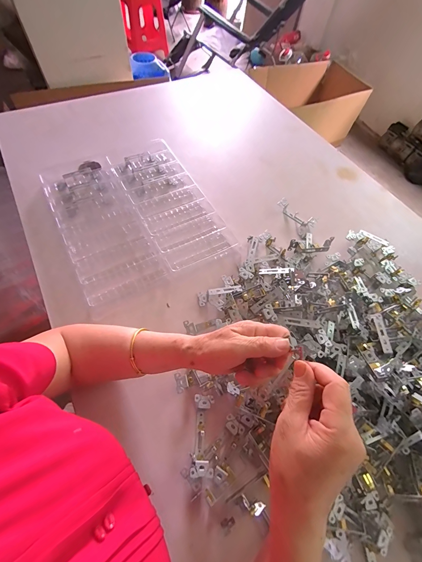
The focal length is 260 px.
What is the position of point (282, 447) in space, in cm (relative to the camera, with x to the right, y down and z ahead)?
(6.5, 15.3, 23.5)

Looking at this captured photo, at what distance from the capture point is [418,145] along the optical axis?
2074 mm

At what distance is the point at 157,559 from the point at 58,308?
1.335ft

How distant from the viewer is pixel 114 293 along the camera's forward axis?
525 mm

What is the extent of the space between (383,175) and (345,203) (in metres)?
1.860

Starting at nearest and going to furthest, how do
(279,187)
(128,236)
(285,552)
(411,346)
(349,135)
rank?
(285,552) < (411,346) < (128,236) < (279,187) < (349,135)

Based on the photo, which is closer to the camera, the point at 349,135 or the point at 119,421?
the point at 119,421

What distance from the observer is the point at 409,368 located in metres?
0.426

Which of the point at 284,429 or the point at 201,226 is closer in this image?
the point at 284,429

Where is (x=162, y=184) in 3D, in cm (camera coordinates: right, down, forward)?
(-13.0, -25.7, 68.3)

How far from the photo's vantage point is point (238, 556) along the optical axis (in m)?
0.338

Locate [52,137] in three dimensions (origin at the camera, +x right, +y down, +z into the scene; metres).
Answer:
(-0.530, -0.477, 0.854)

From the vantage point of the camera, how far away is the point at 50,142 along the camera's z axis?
0.848 m

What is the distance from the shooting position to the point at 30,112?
837 millimetres

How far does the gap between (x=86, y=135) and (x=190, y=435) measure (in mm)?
998

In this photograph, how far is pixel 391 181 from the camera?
208.1cm

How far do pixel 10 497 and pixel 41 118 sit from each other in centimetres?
104.9

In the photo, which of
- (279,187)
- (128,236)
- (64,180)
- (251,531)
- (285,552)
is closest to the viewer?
(285,552)

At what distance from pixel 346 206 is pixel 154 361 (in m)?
0.659

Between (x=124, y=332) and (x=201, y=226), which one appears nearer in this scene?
(x=124, y=332)

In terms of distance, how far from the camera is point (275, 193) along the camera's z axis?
718 millimetres

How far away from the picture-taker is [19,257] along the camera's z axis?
63.6cm

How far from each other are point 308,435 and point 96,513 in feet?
0.651
